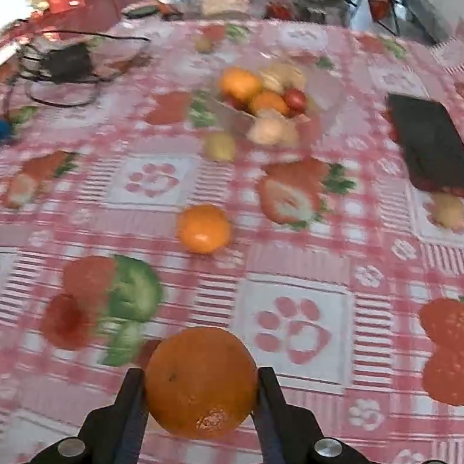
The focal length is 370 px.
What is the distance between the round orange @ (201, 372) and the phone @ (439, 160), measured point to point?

Close to 310 millimetres.

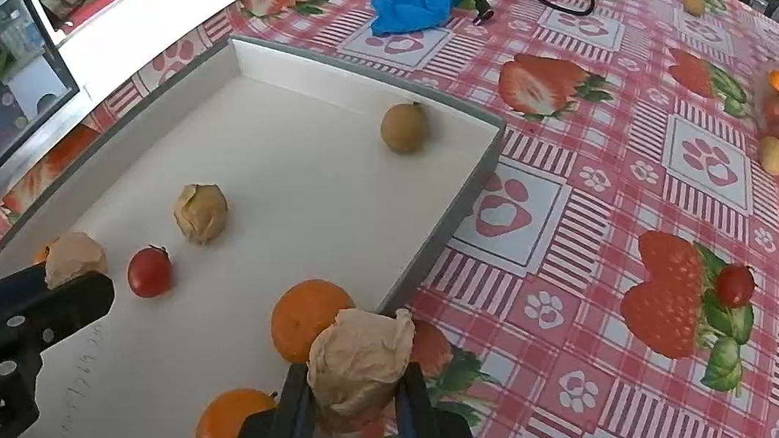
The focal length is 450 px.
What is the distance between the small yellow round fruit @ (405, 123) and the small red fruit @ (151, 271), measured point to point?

Close to 153 millimetres.

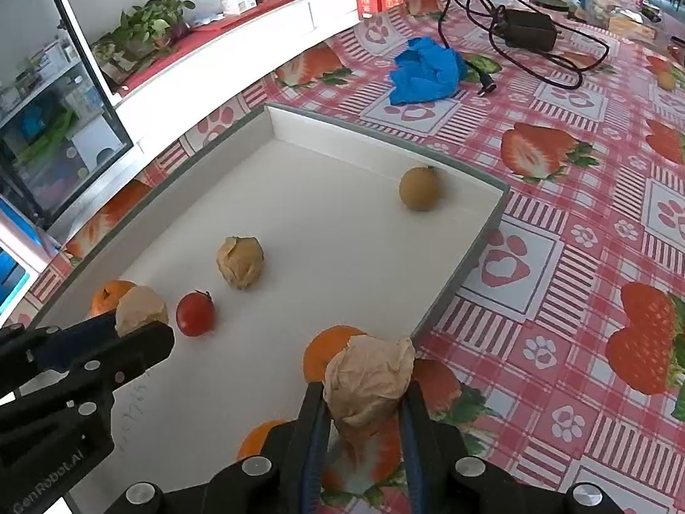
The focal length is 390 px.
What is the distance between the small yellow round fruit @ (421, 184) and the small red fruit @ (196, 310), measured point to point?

Close to 153 millimetres.

